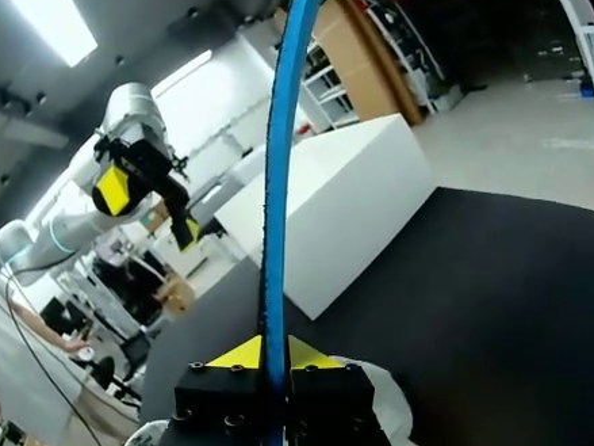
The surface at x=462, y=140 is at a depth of 209 cm.
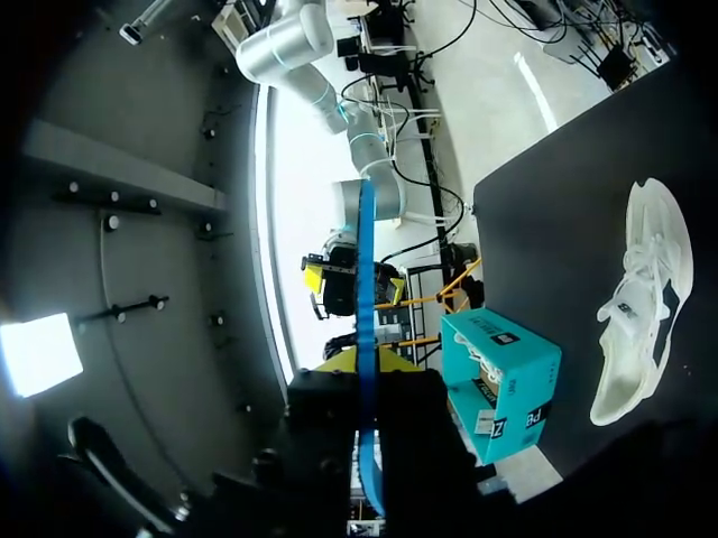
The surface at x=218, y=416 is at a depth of 234 cm.
